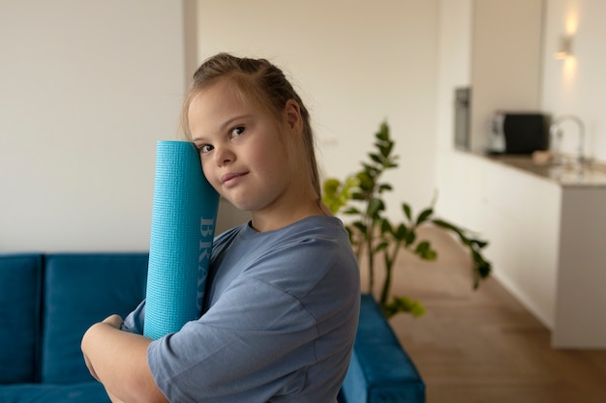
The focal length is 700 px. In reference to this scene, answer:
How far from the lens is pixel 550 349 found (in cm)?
386

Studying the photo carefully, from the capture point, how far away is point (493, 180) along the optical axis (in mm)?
5449

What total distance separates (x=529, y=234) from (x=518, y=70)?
225cm

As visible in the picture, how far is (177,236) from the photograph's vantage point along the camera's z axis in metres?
1.05

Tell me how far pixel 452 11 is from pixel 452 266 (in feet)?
8.76

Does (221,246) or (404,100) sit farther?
(404,100)

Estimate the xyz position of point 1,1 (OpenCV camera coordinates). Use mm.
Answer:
(-1066, -708, 2471)

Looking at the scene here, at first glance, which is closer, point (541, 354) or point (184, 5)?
point (184, 5)

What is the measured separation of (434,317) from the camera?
4.50 meters

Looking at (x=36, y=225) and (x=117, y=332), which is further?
(x=36, y=225)

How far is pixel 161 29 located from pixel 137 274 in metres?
0.88

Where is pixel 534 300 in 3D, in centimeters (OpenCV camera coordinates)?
(145, 62, 438)

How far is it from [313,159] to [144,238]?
1.69m

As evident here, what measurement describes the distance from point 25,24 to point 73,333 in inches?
43.4

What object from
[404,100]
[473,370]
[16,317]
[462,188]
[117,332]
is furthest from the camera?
[404,100]

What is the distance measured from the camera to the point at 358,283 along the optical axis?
958mm

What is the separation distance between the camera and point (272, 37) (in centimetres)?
752

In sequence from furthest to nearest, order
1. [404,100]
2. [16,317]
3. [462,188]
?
[404,100] > [462,188] > [16,317]

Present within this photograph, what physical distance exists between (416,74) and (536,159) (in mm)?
2618

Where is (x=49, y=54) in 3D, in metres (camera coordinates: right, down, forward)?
(-0.90, -0.52, 2.49)

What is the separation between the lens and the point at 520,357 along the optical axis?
3740 millimetres

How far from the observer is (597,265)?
12.3 feet

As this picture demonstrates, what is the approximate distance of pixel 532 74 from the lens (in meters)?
6.17
